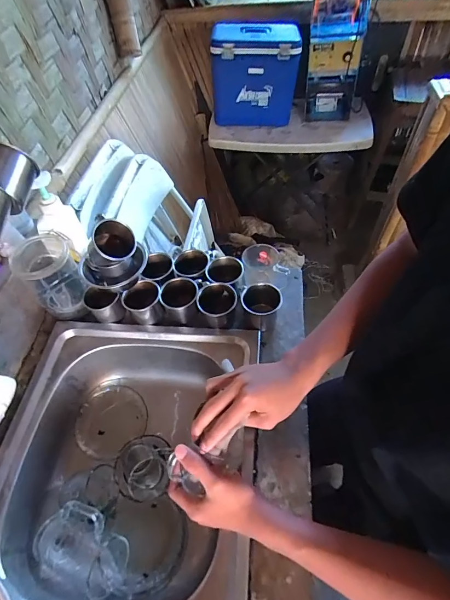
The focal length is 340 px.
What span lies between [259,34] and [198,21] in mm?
404

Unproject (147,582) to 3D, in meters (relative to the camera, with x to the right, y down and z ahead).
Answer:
(-0.116, 0.422, 0.509)

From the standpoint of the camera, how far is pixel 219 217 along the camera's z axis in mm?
1857

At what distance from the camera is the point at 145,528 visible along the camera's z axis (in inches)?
21.92

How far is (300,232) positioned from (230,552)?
179.5 centimetres

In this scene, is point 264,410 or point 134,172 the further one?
point 134,172

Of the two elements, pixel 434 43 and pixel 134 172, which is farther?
pixel 434 43

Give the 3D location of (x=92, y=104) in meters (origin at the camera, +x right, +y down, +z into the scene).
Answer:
(-0.390, -0.575, 1.004)

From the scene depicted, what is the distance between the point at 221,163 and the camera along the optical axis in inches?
70.48

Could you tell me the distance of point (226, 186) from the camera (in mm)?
1853

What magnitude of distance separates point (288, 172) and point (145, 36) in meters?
1.013

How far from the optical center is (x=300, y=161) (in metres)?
2.029

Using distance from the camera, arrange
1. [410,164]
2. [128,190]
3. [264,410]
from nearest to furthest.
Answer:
[264,410] < [128,190] < [410,164]

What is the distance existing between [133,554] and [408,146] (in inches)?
53.83

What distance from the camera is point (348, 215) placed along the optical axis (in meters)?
2.011

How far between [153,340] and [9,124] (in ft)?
1.837

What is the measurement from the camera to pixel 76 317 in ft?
2.199

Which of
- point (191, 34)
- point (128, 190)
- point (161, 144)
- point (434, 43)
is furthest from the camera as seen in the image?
point (434, 43)

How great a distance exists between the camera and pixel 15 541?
0.514 meters

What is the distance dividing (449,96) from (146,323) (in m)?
1.052

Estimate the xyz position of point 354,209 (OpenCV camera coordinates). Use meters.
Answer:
(0.764, -0.531, 2.010)

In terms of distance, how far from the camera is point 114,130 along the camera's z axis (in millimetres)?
1108

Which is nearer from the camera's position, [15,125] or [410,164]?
[15,125]
